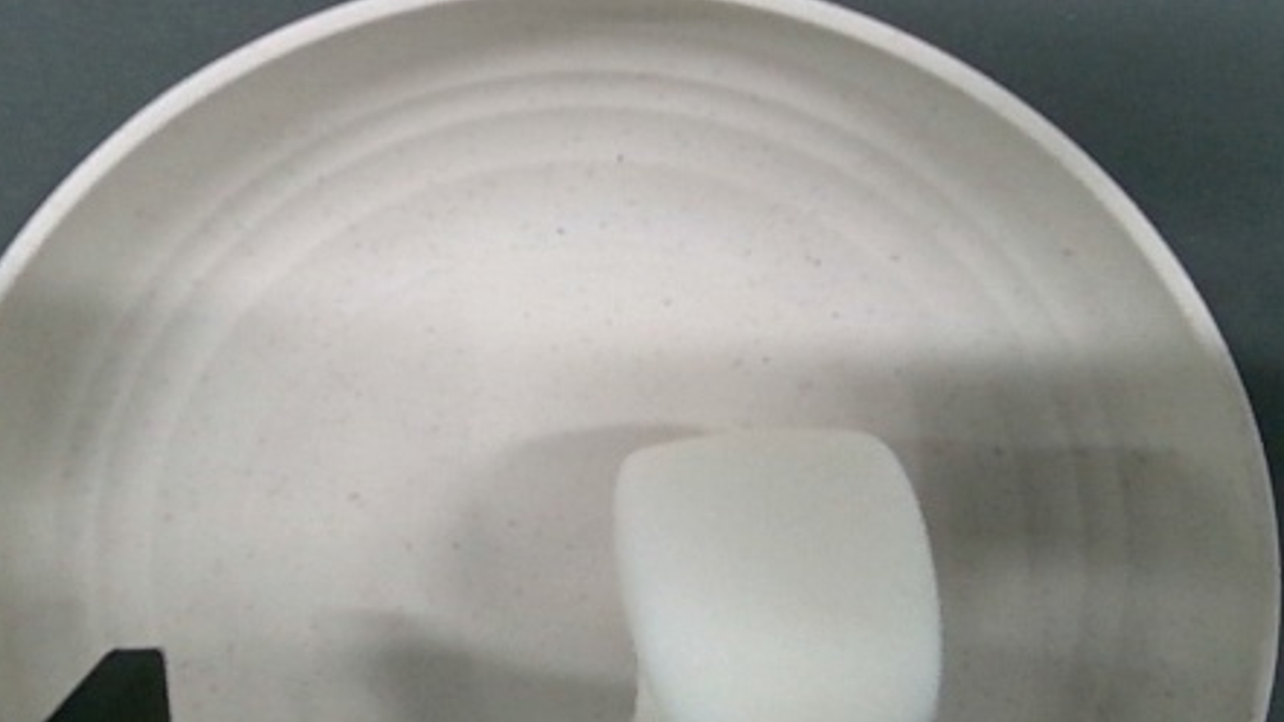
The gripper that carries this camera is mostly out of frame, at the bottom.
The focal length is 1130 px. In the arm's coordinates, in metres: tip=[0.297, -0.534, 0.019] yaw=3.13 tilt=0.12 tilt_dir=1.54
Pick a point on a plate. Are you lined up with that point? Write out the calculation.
Plate: pixel (295, 397)
Spot straight below the gripper: (511, 642)
Error right in the picture: about -0.033 m
Error up in the picture: about 0.044 m
Picture right, in the arm's axes = (cos(yaw), sin(yaw)) = (cos(3.13), sin(3.13)) = (-1.000, 0.012)
Picture up, in the arm's axes = (-sin(yaw), cos(yaw)) = (-0.012, -1.000)
Move = error right * picture right + error up * picture up = -0.033 * (-1.000, 0.012) + 0.044 * (-0.012, -1.000) = (0.032, -0.044) m
Target = tip + move = (0.297, -0.534) + (0.032, -0.044) = (0.329, -0.578) m
Length of the move = sqrt(0.032^2 + (-0.044)^2) = 0.054 m
Lined up (within 0.02 m)? 0.054 >= 0.02, so no
